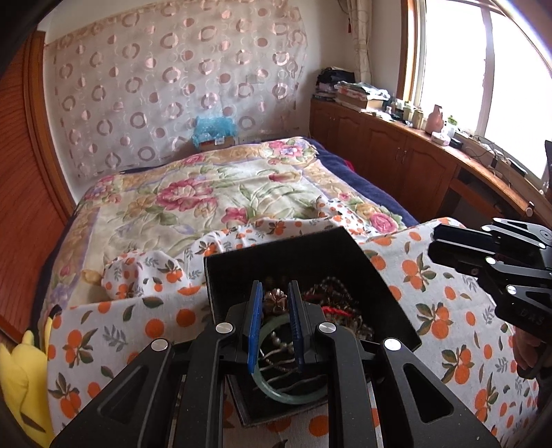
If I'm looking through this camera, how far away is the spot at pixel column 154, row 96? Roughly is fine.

1.2 m.

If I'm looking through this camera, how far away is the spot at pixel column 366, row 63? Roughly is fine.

1.3 m.

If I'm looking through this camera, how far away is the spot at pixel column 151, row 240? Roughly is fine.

0.6 m.

